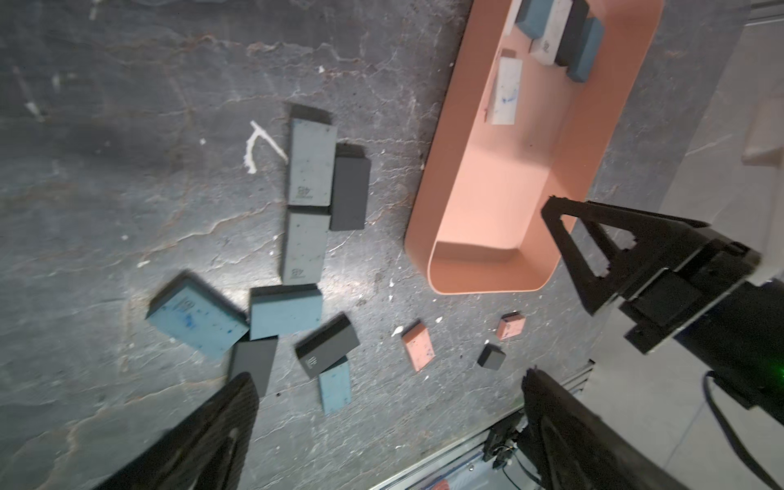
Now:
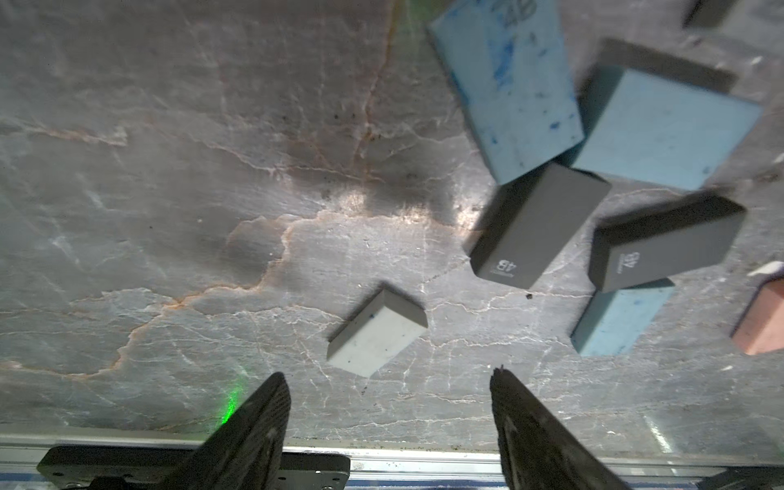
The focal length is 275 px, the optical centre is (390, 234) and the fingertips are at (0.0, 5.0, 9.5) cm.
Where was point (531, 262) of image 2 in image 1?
[259, 381]
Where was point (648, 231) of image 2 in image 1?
[314, 345]
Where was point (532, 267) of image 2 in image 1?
[261, 383]
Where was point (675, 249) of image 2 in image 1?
[332, 347]
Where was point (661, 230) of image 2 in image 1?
[319, 344]
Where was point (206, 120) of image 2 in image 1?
out of view
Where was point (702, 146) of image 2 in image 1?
[308, 313]
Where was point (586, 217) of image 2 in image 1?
[273, 354]
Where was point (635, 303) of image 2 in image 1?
[332, 376]
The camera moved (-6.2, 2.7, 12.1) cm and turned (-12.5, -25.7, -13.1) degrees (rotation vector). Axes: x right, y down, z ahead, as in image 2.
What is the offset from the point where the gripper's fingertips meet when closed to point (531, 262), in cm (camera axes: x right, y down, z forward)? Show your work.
Same point in image 1: (259, 381)
Lens distortion: small
With the camera's turn undone = (259, 381) rotated by (12.5, 25.7, 13.1) degrees = (377, 285)
Disparity in x = 377 − 531 = -154 px
Pixels from centre = 377 − 390 = -13 px
Depth = (focal length × move right − pixels from centre × move ahead) / disparity = (275 × (-6.2) − (-13) × 12.1) / (-154) = (-1705 − (-157.3)) / (-154) = -1547.7 / (-154) = 10.1 cm
Right of the camera = (x − centre x) × depth / focal length = (531 − 390) × 10.1 / 275 = 5.2 cm
Down from the camera = (y − centre y) × depth / focal length = (262 − 234) × 10.1 / 275 = 1.0 cm
Offset = (right, down, depth) − fingertips = (5.2, 1.0, 10.1) − (0.0, 5.0, 9.5) = (5.2, -4.0, 0.6) cm
Between the fingers? no
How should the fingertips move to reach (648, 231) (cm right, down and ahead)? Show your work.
Same point in image 1: (314, 345)
Lens distortion: small
With the camera's turn undone = (314, 345) rotated by (12.5, 25.7, 13.1) degrees = (425, 273)
Disparity in x = 425 − 648 = -223 px
Pixels from centre = 425 − 390 = 35 px
Depth = (focal length × move right − pixels from centre × move ahead) / disparity = (275 × (-6.2) − 35 × 12.1) / (-223) = (-1705 − 423.5) / (-223) = -2128.5 / (-223) = 9.5 cm
Right of the camera = (x − centre x) × depth / focal length = (648 − 390) × 9.5 / 275 = 8.9 cm
Down from the camera = (y − centre y) × depth / focal length = (231 − 234) × 9.5 / 275 = -0.1 cm
Offset = (right, down, depth) − fingertips = (8.9, -0.1, 9.5) − (0.0, 5.0, 9.5) = (8.9, -5.1, 0.0) cm
Between the fingers? no
